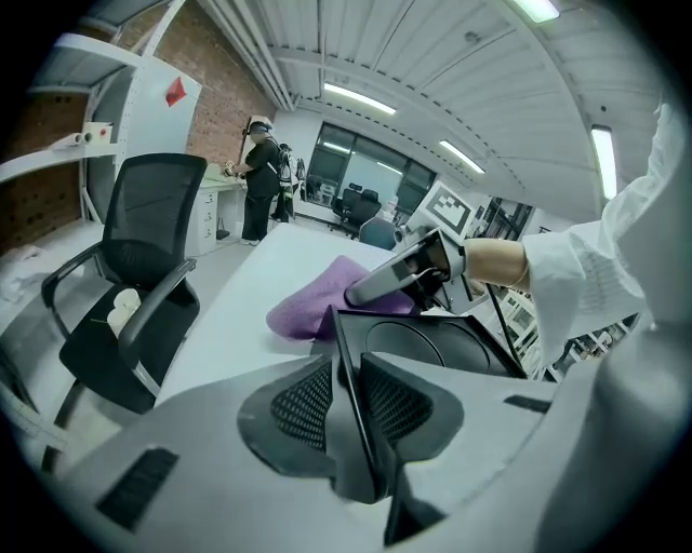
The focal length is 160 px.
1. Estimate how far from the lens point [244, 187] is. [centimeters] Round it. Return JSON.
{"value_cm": 195}
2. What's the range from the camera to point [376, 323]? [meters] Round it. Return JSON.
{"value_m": 0.14}
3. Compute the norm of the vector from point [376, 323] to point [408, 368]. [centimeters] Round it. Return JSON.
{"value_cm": 7}
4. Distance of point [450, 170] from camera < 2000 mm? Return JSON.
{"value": false}
